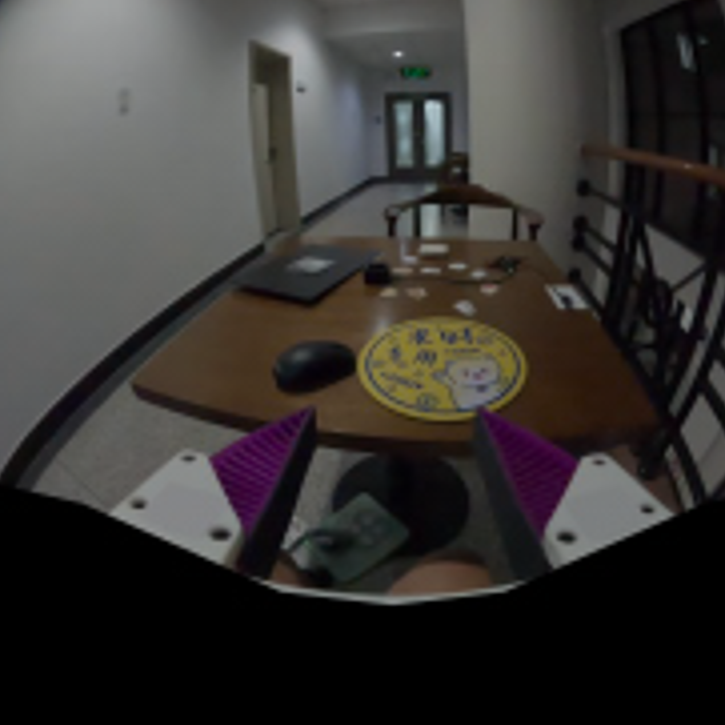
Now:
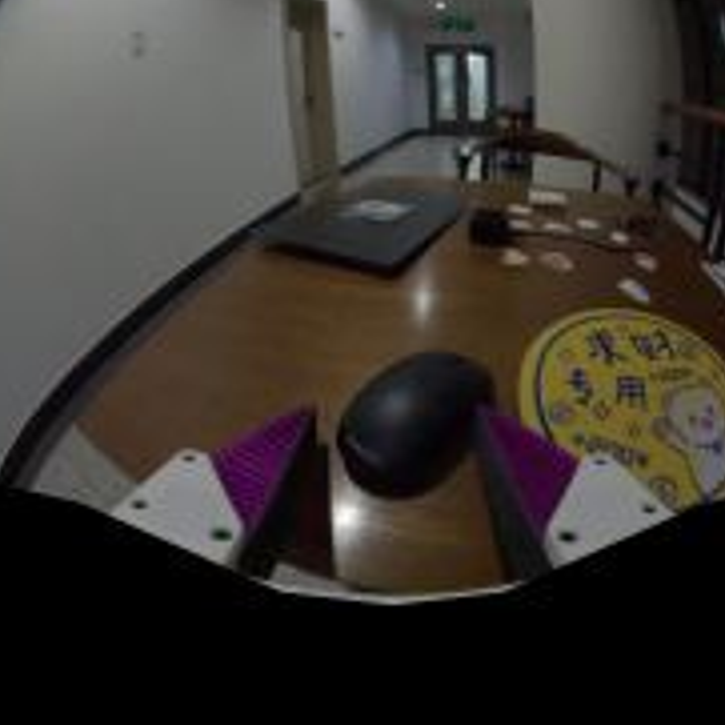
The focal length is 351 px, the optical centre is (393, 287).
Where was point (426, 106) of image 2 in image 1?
[385, 154]
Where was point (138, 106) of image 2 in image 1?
[124, 160]
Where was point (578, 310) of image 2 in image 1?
[415, 318]
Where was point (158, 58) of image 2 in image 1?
[141, 115]
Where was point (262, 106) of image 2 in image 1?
[230, 161]
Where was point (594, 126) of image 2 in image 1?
[518, 174]
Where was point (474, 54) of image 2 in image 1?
[431, 101]
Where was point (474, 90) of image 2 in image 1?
[431, 136]
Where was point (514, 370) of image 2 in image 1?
[361, 347]
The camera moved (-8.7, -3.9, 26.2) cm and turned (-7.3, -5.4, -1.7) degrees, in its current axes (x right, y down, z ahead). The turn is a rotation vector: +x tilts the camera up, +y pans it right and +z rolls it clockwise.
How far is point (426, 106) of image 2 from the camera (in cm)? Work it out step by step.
Match in image 1: (385, 154)
Lens distortion: too large to triangulate
Depth by eye ≈ 643.1 cm
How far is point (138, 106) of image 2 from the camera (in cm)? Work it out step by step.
Match in image 1: (124, 160)
Lens distortion: too large to triangulate
Depth by eye ≈ 121.0 cm
